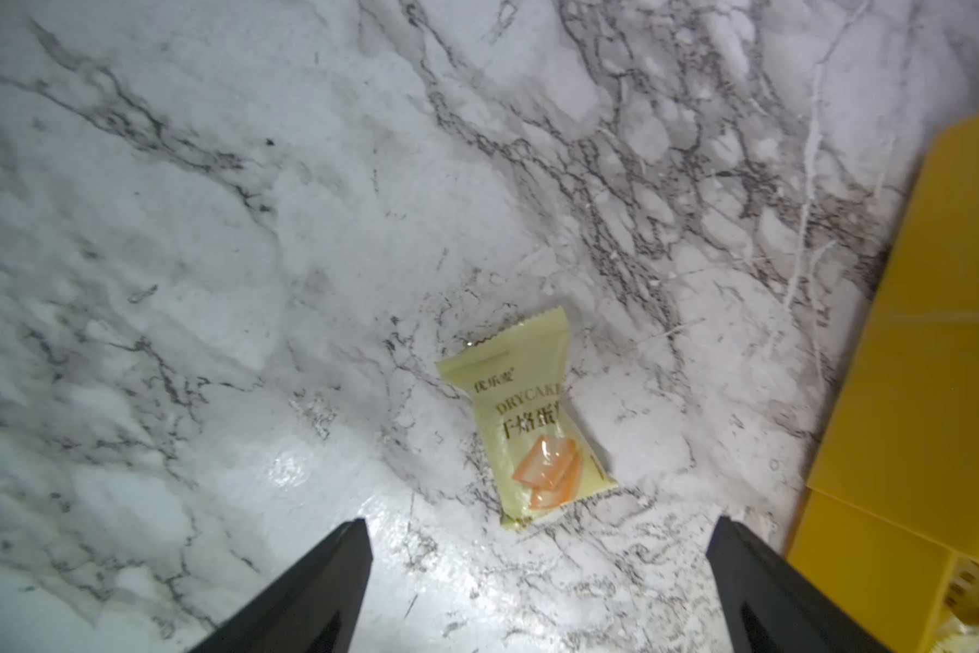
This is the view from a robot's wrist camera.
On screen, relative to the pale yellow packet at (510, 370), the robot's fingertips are lower.
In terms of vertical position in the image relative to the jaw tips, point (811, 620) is further down.
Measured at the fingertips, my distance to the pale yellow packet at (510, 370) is 0.065 m.
